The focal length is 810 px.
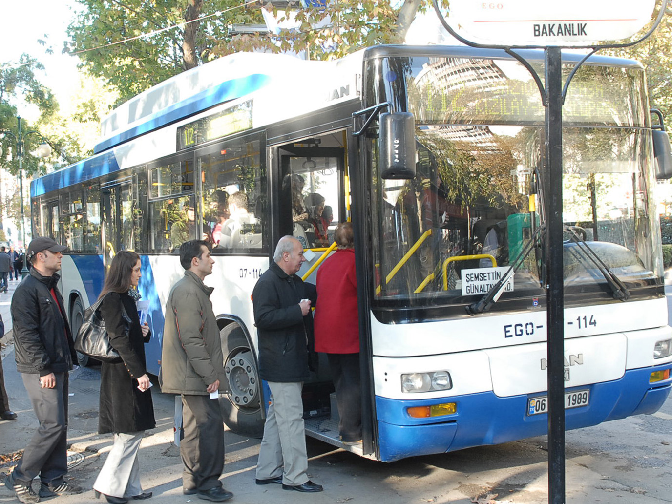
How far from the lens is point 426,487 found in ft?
20.0

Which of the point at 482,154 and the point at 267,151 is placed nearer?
the point at 482,154

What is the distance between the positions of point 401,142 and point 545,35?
1.45 m

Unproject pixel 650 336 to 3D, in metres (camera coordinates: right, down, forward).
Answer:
(2.32, 0.62, 6.19)

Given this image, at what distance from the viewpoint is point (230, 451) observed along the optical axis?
7253mm

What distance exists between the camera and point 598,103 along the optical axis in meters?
6.11

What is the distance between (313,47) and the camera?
14444 millimetres

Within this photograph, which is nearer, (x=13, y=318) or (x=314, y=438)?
(x=13, y=318)

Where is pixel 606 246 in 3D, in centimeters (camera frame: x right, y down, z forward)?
(198, -4, 609)

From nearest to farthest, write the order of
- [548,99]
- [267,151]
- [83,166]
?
1. [548,99]
2. [267,151]
3. [83,166]

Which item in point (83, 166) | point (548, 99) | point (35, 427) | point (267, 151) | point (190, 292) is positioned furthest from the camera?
point (83, 166)

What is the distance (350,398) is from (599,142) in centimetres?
262

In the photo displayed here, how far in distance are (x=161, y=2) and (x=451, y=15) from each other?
1545cm

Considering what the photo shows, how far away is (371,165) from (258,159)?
69.8 inches

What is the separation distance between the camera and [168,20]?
18.3 meters

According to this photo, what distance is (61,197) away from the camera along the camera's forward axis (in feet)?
42.3

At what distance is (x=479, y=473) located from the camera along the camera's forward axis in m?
6.39

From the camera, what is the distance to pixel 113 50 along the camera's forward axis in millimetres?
18137

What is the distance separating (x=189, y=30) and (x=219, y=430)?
40.0 ft

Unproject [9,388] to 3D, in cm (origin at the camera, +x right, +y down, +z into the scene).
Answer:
(-450, 189, 1092)

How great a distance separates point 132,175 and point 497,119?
18.0 feet

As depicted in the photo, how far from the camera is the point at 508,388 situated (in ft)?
18.3

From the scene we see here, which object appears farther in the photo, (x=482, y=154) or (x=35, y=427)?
(x=35, y=427)
